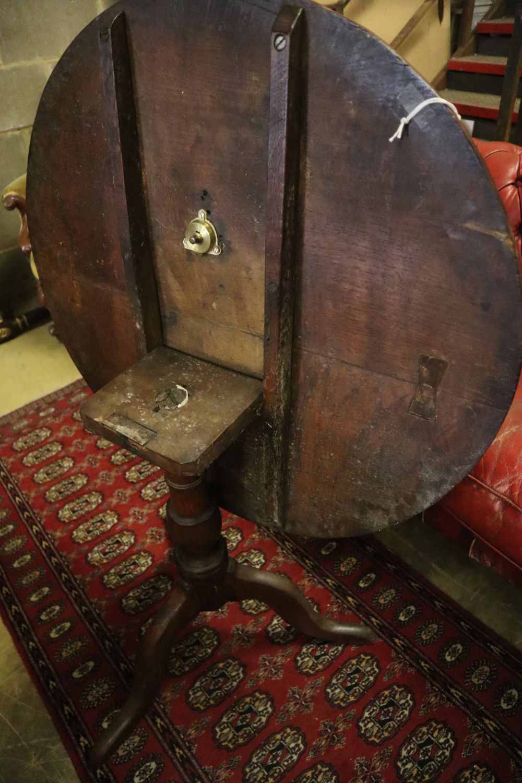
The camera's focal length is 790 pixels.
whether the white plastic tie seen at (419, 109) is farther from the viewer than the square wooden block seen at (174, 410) no
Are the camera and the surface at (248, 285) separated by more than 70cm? yes
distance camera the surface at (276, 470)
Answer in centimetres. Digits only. 133.5
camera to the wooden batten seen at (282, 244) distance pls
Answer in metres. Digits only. 1.092
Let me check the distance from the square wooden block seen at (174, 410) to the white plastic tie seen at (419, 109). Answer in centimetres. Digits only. 55.2
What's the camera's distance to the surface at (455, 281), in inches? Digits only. 40.8
